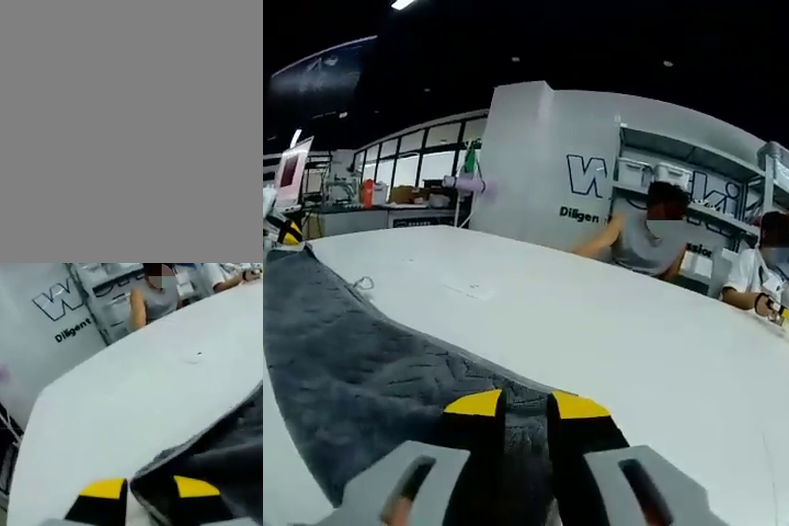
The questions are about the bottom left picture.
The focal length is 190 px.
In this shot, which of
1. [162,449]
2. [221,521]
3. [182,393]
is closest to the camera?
[221,521]

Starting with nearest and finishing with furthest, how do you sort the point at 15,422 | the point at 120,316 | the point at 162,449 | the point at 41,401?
the point at 162,449 < the point at 41,401 < the point at 120,316 < the point at 15,422

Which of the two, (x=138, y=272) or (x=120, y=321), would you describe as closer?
(x=120, y=321)

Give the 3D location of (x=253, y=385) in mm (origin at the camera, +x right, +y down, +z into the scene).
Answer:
(168, -12, 214)

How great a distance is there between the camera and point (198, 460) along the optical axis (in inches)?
5.59

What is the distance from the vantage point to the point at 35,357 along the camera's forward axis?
2.358 metres

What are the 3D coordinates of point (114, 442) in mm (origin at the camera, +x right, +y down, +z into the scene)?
(-26, 71, 267)

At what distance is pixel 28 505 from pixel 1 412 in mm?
2420

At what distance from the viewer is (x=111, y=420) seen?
1.055 feet

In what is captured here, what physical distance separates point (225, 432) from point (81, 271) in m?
2.246

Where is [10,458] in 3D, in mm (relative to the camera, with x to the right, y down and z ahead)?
(-1509, 762, 1814)

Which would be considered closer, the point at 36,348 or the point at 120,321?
the point at 120,321

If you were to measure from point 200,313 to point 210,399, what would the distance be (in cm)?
57.1

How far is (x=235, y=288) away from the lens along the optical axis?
938 millimetres

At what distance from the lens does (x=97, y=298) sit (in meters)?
2.424

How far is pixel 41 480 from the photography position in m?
0.270

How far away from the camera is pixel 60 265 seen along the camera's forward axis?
2.111 meters

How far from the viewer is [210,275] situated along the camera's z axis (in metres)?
1.384

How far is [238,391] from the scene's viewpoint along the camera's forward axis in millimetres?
222

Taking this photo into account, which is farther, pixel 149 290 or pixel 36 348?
pixel 36 348

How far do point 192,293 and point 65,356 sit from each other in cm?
195.1

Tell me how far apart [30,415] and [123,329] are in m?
1.684

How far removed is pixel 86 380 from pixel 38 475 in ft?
1.209
